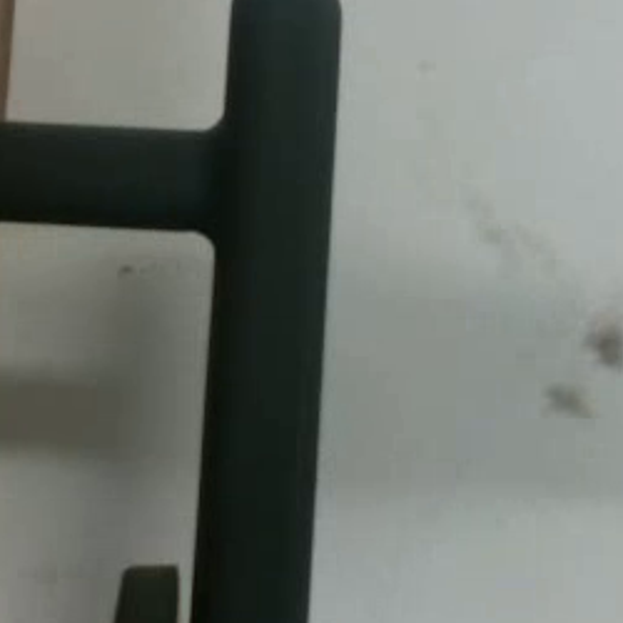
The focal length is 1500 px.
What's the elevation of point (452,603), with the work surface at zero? 0.0 cm
